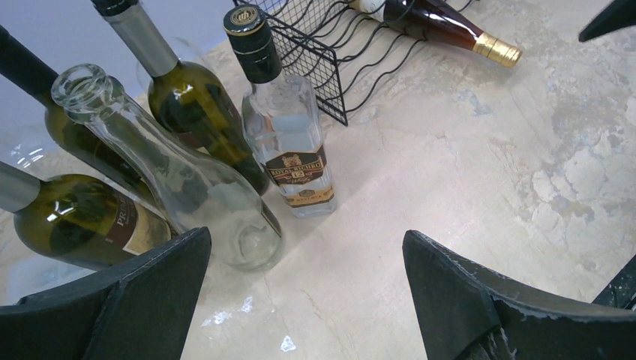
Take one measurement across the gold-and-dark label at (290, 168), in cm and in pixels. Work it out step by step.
Physical size ≈ 5.8 cm
Endpoints: (269, 173), (326, 162)
Apparent size = sqrt((326 - 269)^2 + (173 - 162)^2) = 58 px
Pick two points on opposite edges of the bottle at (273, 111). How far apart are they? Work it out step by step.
Physical size ≈ 6.3 cm
Endpoints: (244, 117), (316, 103)
Apparent size = sqrt((316 - 244)^2 + (117 - 103)^2) = 73 px
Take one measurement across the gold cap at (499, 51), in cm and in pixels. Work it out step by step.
Physical size ≈ 6.5 cm
Endpoints: (476, 40), (517, 60)
Apparent size = sqrt((517 - 476)^2 + (60 - 40)^2) = 46 px
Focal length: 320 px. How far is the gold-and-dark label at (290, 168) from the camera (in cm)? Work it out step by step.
Distance = focal length * physical size / apparent size = 320 * 5.8 / 58 = 32.0 cm
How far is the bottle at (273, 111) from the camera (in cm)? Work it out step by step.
Distance = focal length * physical size / apparent size = 320 * 6.3 / 73 = 27.6 cm
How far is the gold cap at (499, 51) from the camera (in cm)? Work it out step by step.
Distance = focal length * physical size / apparent size = 320 * 6.5 / 46 = 45.2 cm
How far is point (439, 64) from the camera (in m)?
0.532
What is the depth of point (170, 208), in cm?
26.0
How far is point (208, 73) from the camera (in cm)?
31.6
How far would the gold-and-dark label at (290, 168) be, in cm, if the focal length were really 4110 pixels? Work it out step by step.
Distance = focal length * physical size / apparent size = 4110 * 5.8 / 58 = 411.0 cm
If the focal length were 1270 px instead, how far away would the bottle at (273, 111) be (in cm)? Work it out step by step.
Distance = focal length * physical size / apparent size = 1270 * 6.3 / 73 = 109.6 cm
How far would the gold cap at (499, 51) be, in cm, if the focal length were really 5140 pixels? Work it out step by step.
Distance = focal length * physical size / apparent size = 5140 * 6.5 / 46 = 726.3 cm
